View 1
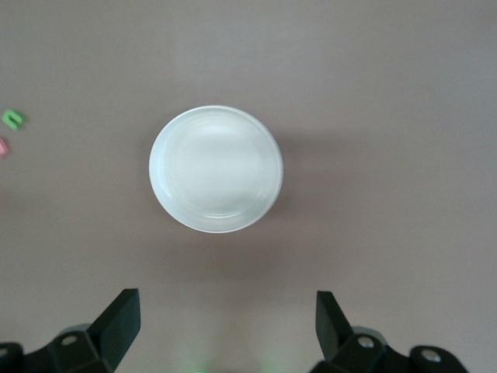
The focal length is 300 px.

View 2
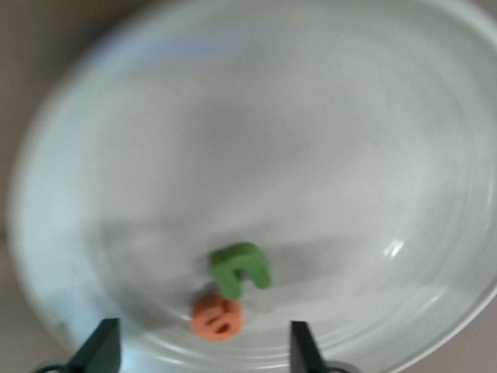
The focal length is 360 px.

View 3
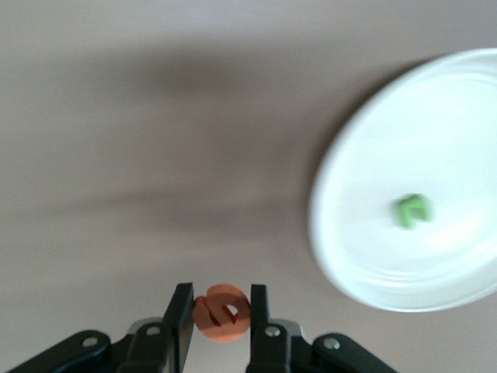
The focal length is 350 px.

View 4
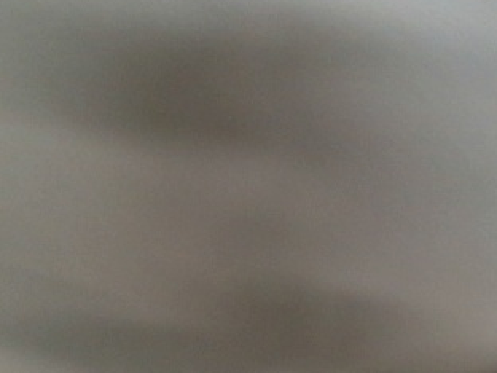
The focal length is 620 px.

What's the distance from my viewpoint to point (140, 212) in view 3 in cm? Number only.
24.5
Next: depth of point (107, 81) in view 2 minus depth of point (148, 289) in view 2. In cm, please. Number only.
-5.7
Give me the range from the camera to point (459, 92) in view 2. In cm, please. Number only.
13.4
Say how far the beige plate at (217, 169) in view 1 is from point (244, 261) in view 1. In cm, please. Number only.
17.2
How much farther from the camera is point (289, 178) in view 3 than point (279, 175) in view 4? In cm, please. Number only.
5.2
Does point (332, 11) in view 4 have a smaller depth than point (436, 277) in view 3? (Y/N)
Y
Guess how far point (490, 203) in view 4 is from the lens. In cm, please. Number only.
19.4
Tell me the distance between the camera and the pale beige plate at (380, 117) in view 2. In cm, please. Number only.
14.2
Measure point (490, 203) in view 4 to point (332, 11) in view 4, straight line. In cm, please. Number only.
7.8
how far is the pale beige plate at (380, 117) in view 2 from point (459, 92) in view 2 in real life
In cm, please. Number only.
2.7
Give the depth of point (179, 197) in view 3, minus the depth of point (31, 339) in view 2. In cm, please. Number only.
6.6
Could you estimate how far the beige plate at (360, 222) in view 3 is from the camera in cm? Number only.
26.5
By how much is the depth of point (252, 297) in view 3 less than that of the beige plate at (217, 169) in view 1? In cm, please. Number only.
33.0
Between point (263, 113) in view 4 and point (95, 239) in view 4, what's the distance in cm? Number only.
6.9
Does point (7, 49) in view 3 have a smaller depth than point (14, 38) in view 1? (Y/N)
Y
